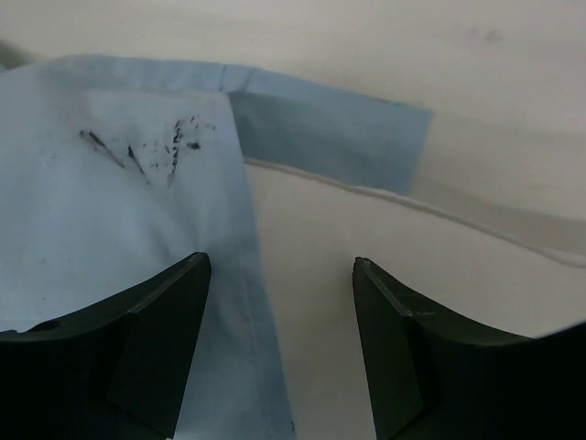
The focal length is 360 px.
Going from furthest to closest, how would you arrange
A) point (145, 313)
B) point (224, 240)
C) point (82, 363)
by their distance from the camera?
point (224, 240)
point (145, 313)
point (82, 363)

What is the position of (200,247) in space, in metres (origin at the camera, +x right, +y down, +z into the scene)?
(-0.041, 0.011, 0.157)

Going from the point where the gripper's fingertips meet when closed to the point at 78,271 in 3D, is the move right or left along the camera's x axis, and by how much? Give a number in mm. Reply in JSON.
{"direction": "left", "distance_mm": 90}

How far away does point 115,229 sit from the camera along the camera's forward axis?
16.1 cm

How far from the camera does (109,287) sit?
0.516 ft

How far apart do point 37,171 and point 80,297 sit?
0.207 feet

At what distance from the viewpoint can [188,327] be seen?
0.12m

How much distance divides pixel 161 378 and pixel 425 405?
0.07 m

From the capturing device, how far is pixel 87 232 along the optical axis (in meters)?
0.16

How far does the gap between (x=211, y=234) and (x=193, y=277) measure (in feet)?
0.10

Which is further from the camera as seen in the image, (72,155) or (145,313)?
(72,155)

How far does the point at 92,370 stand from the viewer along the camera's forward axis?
0.07 meters

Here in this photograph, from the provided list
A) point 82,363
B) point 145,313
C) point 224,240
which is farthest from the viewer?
point 224,240

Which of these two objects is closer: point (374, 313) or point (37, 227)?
point (374, 313)

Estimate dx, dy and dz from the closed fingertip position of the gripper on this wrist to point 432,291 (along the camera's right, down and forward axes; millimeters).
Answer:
(73, 16, 21)

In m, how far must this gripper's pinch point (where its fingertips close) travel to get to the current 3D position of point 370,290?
0.05

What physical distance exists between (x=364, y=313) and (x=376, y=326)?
17mm

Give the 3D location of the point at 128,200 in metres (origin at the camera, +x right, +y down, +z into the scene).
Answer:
(-0.075, -0.011, 0.163)

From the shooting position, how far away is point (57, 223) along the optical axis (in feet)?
0.54

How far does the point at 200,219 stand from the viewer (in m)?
0.16

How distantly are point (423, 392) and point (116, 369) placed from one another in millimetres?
63

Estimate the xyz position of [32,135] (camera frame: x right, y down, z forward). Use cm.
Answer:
(-12.4, -4.2, 16.9)

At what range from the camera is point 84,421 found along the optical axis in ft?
0.22

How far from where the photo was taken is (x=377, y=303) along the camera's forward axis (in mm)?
106

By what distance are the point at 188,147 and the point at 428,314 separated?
125mm

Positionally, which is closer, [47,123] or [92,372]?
[92,372]

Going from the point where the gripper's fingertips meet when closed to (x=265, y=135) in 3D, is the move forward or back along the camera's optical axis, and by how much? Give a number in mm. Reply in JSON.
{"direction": "forward", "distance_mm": 43}
